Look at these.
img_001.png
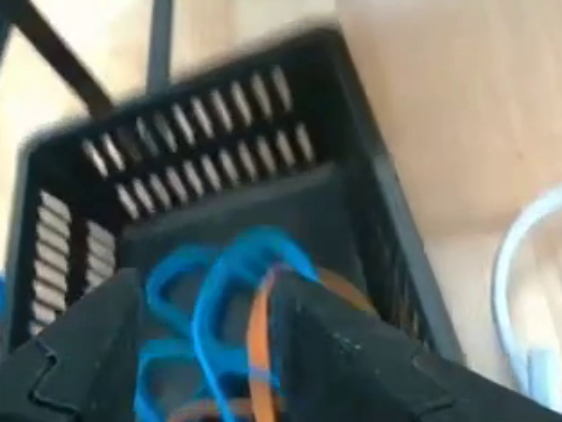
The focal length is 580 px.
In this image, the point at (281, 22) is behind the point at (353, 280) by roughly 76 millimetres.
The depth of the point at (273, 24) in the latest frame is 269 millimetres.
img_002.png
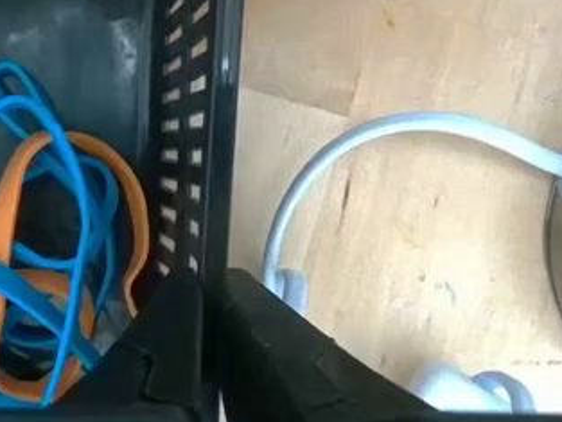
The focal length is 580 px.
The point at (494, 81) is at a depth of 166 millimetres.
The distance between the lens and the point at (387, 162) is 161 millimetres.
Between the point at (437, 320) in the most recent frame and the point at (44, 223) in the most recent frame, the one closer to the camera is the point at (44, 223) in the most recent frame.
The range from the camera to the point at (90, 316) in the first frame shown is 79 millimetres.
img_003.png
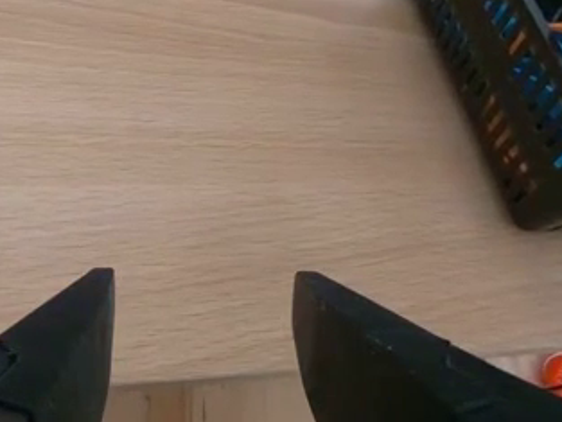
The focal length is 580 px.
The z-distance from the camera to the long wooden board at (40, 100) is 182 millimetres.
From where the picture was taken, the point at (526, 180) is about 212 millimetres away.
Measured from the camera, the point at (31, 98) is 182 millimetres away.
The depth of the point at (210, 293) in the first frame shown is 197 millimetres.
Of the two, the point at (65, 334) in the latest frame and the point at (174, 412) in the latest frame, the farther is the point at (174, 412) in the latest frame.
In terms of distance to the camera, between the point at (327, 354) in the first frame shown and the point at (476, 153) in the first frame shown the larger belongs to the point at (476, 153) in the first frame shown.
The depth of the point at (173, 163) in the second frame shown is 124 millimetres.
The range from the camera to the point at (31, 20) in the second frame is 134 millimetres.
